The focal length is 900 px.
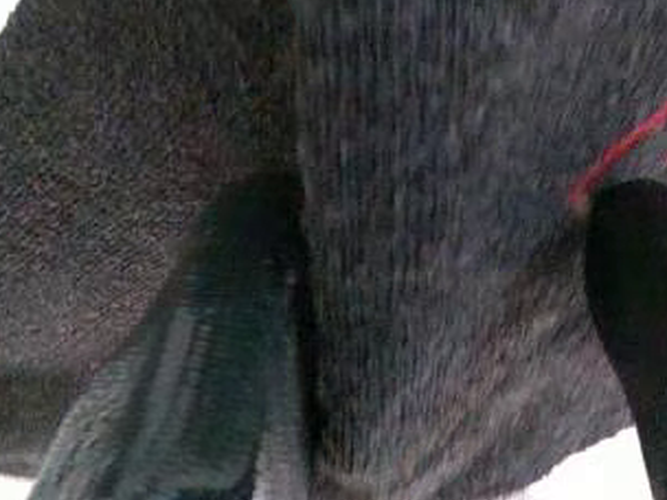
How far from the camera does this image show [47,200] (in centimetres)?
11.6

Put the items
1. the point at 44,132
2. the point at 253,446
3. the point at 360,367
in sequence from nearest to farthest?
the point at 253,446
the point at 360,367
the point at 44,132

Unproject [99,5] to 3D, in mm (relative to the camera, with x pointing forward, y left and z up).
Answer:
(95, 24, 26)

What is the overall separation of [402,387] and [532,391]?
0.123 ft

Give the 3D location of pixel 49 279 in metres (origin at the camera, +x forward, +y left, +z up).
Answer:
(0.120, 0.036, -0.004)

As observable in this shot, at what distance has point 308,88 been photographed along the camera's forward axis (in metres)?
0.073

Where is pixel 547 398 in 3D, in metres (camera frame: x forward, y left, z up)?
(0.120, -0.029, -0.020)

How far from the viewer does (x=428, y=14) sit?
0.068 meters

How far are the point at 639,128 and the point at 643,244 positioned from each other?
1.4 centimetres

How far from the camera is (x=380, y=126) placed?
0.072 meters

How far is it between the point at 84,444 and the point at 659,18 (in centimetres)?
6.3

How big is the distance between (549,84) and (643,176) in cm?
2.6

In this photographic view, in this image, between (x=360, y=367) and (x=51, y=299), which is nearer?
(x=360, y=367)

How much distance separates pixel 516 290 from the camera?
9.4 centimetres

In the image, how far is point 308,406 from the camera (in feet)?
0.263

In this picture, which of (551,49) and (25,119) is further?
(25,119)

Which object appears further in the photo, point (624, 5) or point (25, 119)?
point (25, 119)

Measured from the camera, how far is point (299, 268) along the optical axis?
0.076 meters

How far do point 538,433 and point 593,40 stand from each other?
6.4 centimetres

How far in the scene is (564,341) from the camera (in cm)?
11.3

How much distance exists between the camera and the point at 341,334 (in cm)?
7.9

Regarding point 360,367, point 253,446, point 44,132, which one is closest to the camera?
point 253,446
